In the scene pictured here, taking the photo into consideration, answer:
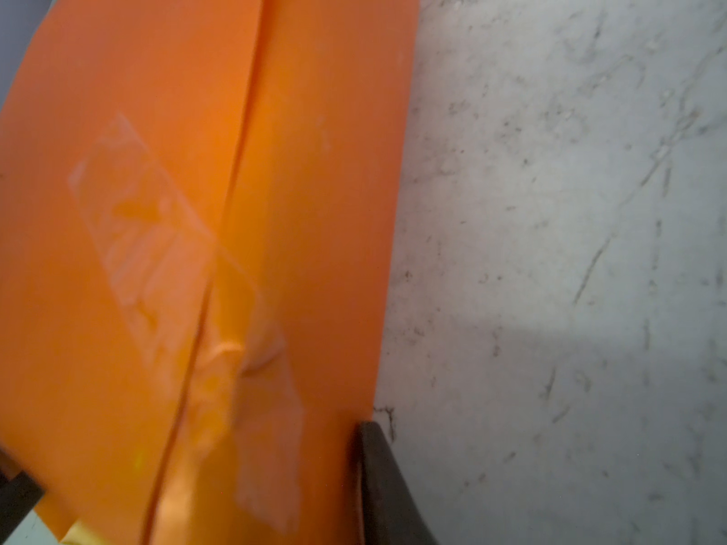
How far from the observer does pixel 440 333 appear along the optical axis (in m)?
0.106

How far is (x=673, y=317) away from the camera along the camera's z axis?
8.7cm

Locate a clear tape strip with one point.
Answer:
(172, 245)

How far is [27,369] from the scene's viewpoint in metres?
0.075

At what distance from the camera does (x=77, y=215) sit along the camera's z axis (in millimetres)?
77

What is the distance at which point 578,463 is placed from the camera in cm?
8.7

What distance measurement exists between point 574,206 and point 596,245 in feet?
0.043

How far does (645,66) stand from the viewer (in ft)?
0.340

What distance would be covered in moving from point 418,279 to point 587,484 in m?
0.068

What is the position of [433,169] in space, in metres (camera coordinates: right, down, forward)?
(0.027, -0.038, 0.121)

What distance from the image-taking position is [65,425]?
0.068 meters

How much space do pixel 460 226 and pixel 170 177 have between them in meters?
0.091

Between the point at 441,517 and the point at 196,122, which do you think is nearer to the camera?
the point at 196,122

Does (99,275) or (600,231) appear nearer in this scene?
(99,275)

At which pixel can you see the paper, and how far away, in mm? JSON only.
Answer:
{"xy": [97, 282], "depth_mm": 68}

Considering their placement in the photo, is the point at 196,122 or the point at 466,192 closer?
the point at 196,122

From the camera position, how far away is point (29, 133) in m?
0.099

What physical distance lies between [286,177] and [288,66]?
2.3 centimetres

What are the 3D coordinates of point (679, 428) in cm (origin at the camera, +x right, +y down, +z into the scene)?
(7.7, 3.5, 8.2)
